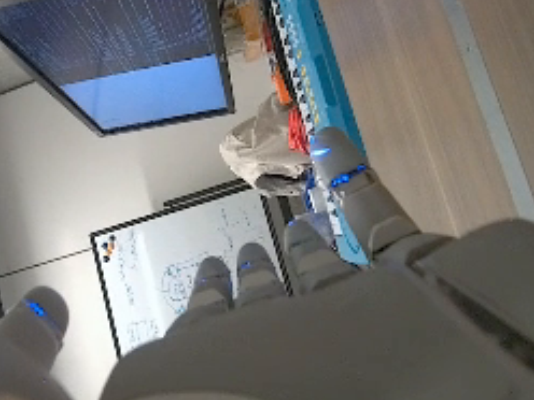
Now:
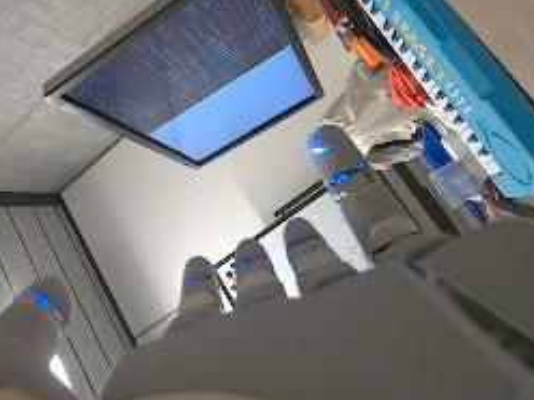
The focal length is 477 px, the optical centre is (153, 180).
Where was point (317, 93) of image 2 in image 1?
[229, 108]
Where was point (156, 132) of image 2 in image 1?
[68, 87]
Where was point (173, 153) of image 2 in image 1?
[80, 114]
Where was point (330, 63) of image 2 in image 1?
[251, 85]
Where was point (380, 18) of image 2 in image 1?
[292, 64]
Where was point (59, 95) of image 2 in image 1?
out of view
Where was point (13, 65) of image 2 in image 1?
out of view
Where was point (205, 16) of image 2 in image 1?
out of view
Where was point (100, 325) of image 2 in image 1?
out of view
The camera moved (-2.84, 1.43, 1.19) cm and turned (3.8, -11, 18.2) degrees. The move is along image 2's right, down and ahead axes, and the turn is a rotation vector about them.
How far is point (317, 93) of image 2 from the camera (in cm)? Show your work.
Match in image 1: (229, 108)
Lens distortion: small, but non-square pixels can throw off triangulation
Depth by eye: about 112.7 cm
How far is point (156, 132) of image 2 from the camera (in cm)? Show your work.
Match in image 1: (68, 87)
Lens distortion: small, but non-square pixels can throw off triangulation
Depth by eye: about 98.4 cm
